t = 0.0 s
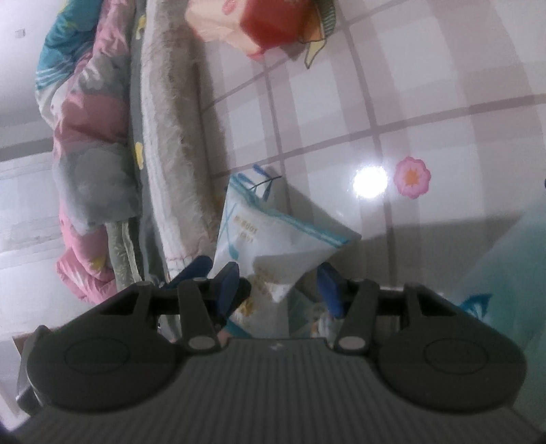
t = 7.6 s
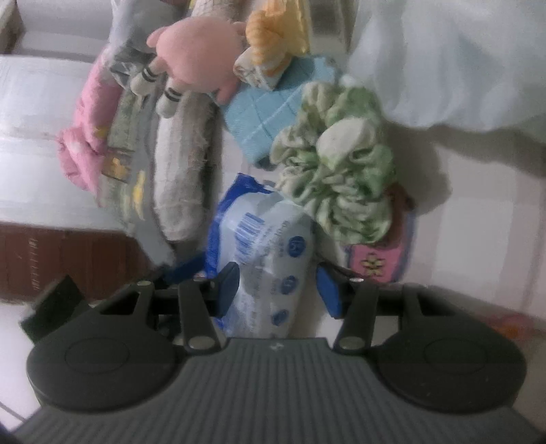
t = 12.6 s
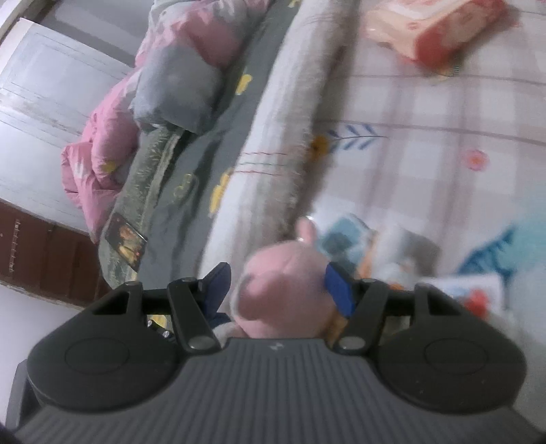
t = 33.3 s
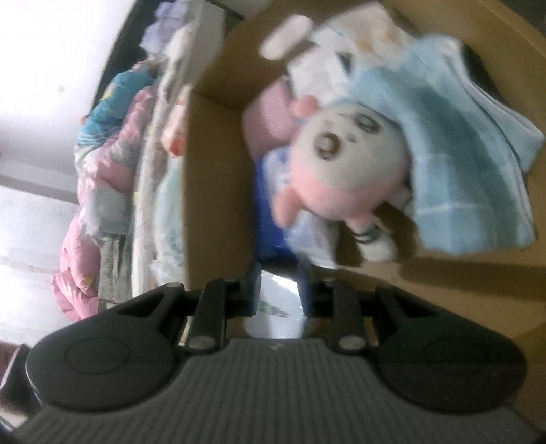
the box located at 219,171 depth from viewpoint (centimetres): 28.0
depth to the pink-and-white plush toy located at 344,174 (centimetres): 15.8
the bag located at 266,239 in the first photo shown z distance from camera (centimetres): 14.1
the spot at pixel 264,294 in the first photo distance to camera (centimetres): 13.9
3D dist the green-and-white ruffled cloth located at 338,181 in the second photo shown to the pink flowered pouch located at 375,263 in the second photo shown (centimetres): 5.3
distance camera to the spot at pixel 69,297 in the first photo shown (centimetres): 172.2
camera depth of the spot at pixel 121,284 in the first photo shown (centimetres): 49.6
